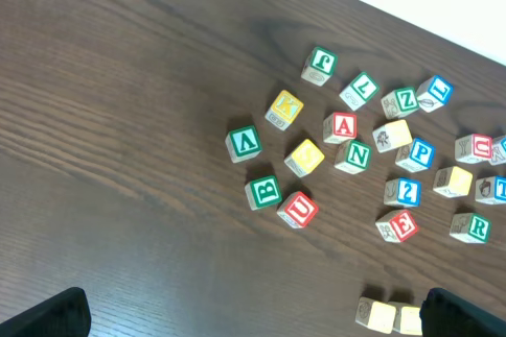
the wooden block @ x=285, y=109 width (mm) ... 31
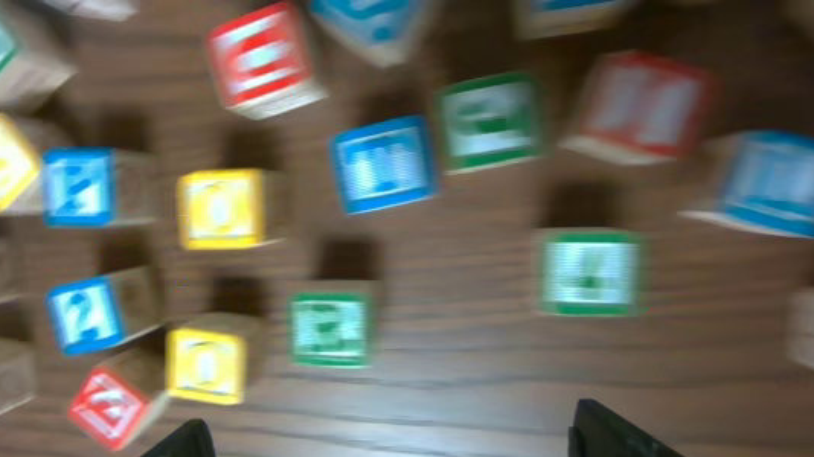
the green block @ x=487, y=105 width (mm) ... 34
